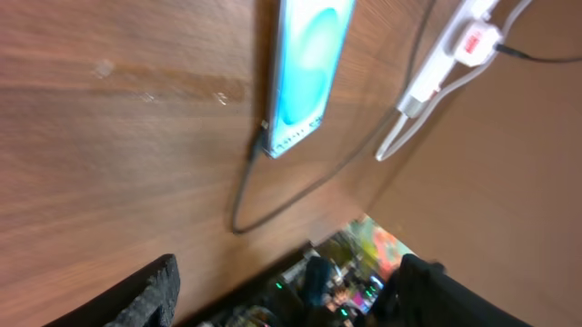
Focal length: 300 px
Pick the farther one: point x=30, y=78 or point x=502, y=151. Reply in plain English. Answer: Point x=502, y=151 is the farther one.
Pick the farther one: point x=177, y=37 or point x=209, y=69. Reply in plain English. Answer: Point x=209, y=69 is the farther one.
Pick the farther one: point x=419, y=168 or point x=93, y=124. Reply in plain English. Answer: Point x=419, y=168 is the farther one.
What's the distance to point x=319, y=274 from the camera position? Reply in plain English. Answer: I'd estimate 56.3 cm.
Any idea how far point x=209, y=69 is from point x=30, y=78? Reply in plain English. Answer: roughly 7.7 cm
